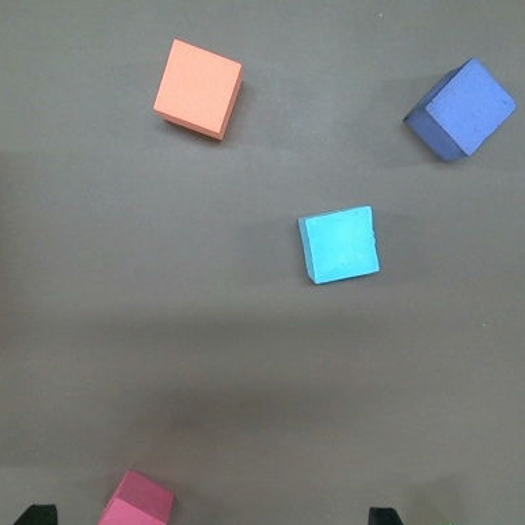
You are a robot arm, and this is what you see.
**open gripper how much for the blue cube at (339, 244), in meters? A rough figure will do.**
0.06

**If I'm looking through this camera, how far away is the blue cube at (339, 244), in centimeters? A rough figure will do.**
47

